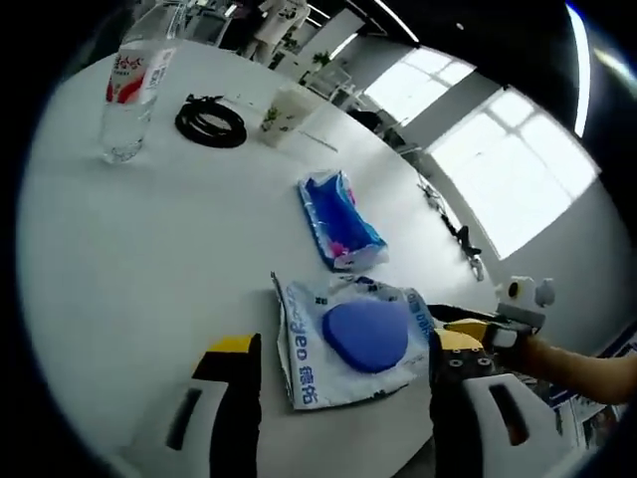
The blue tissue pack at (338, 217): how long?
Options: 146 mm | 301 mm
146 mm
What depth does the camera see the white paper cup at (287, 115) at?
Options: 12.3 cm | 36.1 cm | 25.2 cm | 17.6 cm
25.2 cm
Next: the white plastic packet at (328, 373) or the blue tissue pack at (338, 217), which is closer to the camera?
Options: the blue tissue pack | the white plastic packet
the white plastic packet
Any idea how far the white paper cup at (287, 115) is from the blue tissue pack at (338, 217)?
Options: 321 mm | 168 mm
168 mm
